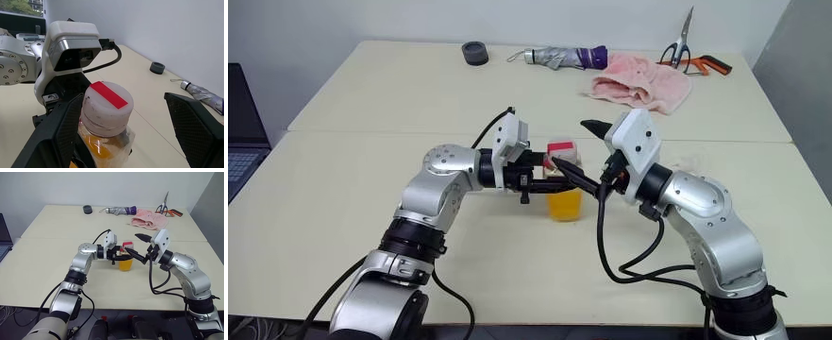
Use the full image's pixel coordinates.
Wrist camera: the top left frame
<question>Determine whether the red-and-white cap seen at (x=107, y=105) is positioned farther from the camera than the surface at (x=179, y=92).</question>
<answer>No</answer>
<question>How far away from the viewer does the surface at (x=60, y=81) sit? No need to be exact.</question>
<answer>150 mm</answer>
<question>I'm trying to figure out if the surface at (x=74, y=141) or the surface at (x=169, y=90) is closer to the camera. Which?</question>
<answer>The surface at (x=74, y=141)</answer>
<question>dist the surface at (x=60, y=81) to the red-and-white cap seen at (x=107, y=105)? No need to be exact.</question>
<answer>74 mm</answer>
<question>What's the depth of the surface at (x=113, y=100) in this frame? No need to be exact.</question>
<answer>107 mm</answer>
